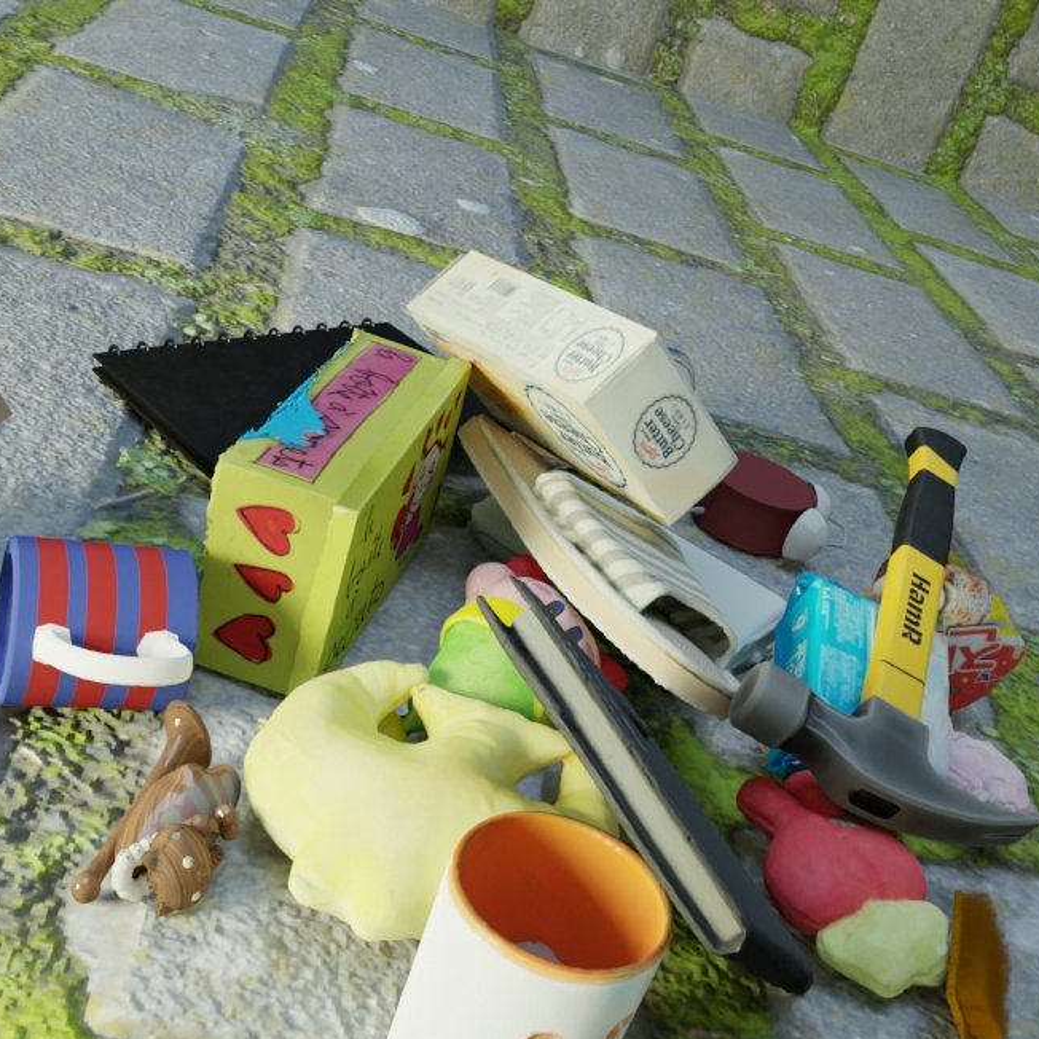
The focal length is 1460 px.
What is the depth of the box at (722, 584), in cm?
91.0
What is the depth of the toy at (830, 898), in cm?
71.1
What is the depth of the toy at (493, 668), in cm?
74.3
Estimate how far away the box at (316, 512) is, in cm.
78.4
